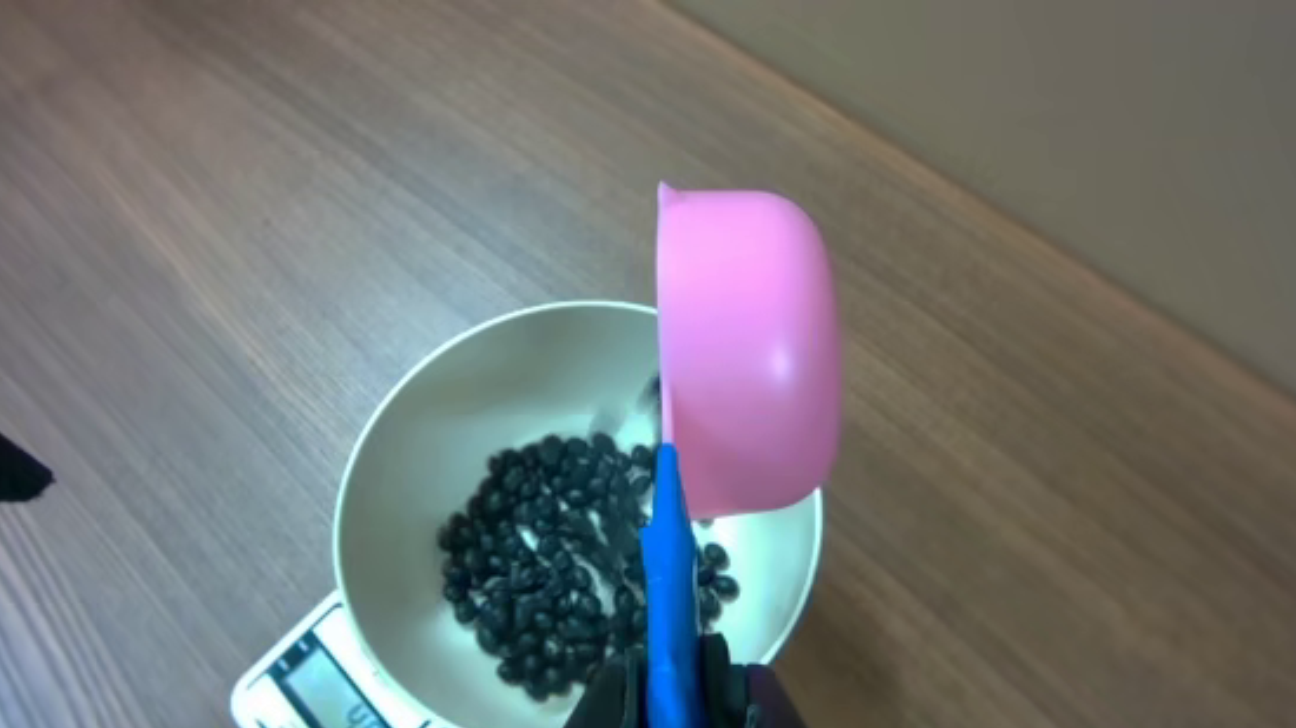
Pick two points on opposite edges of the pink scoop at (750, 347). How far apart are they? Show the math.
True size ≈ 3.2 cm
Opposite edges: (661, 352), (838, 344)
Size in the image = √((838 − 661)² + (352 − 344)²) = 177 px
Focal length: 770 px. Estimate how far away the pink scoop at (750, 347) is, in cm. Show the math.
Distance from the camera = focal length × true size / size in the image = 770 × 3.2 / 177 = 13.9 cm
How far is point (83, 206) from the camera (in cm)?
45.5
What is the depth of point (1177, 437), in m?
0.392
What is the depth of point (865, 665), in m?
0.338
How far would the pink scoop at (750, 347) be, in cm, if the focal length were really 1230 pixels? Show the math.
Distance from the camera = focal length × true size / size in the image = 1230 × 3.2 / 177 = 22.2 cm
